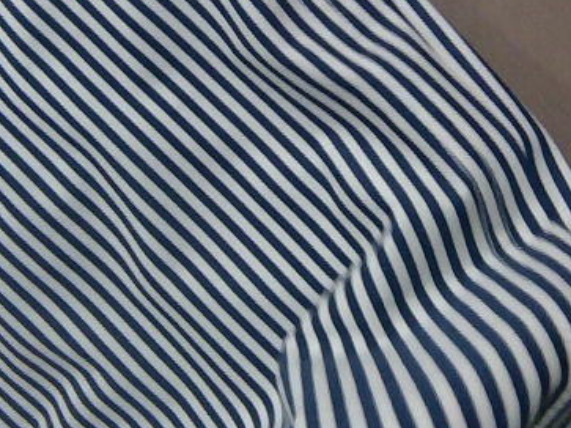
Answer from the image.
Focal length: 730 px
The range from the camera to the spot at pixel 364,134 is 22.8 centimeters.
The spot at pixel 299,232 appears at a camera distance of 23.9 centimeters.
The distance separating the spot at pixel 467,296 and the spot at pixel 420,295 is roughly 1.3 centimeters.
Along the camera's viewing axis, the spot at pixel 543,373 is 18.6 centimeters out.
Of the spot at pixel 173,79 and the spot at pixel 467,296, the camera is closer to the spot at pixel 467,296.
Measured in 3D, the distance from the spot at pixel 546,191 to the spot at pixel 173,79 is 12.4 centimeters.
